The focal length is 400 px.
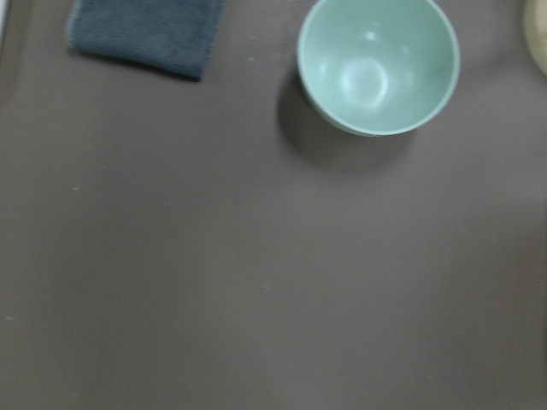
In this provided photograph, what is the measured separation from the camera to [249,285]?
1.158ft

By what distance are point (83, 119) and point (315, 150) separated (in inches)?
8.34

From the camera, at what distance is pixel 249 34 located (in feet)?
1.229

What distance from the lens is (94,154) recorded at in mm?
351

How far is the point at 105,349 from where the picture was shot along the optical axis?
336mm

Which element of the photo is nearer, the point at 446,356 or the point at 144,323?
the point at 144,323

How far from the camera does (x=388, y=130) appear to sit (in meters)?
0.329

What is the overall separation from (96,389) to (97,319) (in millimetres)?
58

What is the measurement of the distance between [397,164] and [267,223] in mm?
136

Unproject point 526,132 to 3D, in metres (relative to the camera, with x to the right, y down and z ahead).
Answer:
(0.250, -0.071, 0.391)

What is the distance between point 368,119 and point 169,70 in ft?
0.610

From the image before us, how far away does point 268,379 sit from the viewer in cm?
34.7

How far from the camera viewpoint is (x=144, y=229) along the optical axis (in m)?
0.349

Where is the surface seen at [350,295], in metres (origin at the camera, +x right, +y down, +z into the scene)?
(0.070, 0.083, 0.361)

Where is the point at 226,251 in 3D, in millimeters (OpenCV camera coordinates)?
(-43, 43, 354)

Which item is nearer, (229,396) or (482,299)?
(229,396)

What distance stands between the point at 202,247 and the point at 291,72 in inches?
7.24

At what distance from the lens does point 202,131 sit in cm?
36.2

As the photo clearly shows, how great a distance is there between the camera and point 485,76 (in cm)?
39.3
